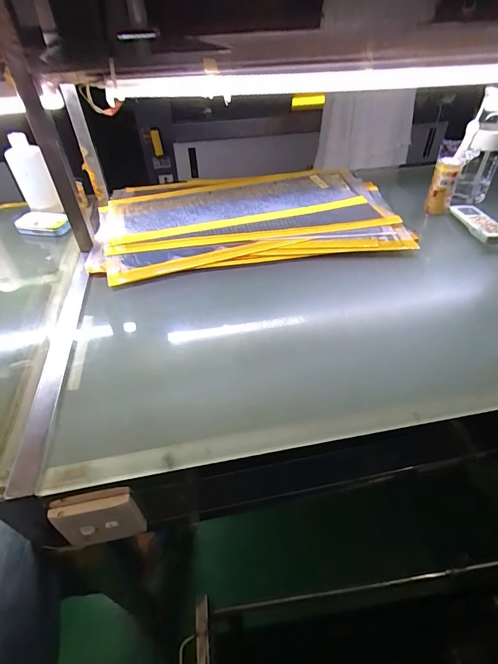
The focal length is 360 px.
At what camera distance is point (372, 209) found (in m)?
0.809

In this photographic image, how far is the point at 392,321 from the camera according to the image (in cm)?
105.1

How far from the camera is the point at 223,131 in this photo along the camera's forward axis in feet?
5.016

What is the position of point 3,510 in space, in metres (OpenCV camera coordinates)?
(-0.260, 0.188, 0.379)

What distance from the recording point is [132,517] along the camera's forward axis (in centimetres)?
42.0

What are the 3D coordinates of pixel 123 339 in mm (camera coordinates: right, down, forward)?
(-316, 20, 903)

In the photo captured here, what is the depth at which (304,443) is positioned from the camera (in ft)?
1.313

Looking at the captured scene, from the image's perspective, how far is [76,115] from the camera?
701 mm

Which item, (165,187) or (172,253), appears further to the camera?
(165,187)

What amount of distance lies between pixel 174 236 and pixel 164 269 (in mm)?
109

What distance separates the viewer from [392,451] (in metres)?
0.451

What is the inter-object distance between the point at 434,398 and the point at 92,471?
0.409 meters

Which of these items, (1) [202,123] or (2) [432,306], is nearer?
(2) [432,306]

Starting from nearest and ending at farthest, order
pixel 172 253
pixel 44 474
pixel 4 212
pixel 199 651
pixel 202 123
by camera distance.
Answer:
pixel 44 474 → pixel 199 651 → pixel 172 253 → pixel 4 212 → pixel 202 123

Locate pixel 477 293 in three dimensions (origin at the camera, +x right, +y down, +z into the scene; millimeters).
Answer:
(627, -105, 984)

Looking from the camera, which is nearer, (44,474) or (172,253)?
(44,474)

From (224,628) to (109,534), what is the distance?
0.271m

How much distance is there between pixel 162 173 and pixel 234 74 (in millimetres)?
1090

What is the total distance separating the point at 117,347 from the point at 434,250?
0.816m

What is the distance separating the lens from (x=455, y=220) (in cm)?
79.4

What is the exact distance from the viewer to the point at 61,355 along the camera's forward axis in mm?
887

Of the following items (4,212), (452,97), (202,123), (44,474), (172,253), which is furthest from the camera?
(452,97)

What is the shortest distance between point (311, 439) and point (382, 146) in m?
1.241
